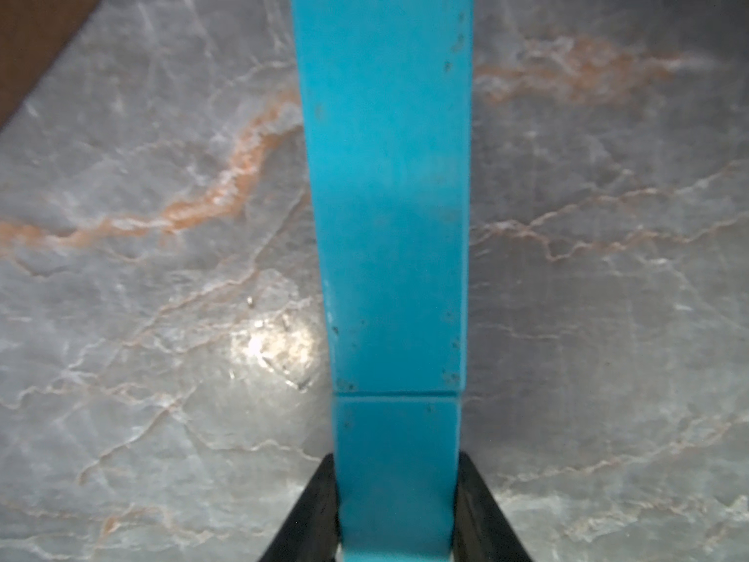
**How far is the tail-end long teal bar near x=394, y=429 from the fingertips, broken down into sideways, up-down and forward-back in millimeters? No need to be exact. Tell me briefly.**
Move 0 millimeters right, 26 millimeters up and 7 millimeters back.

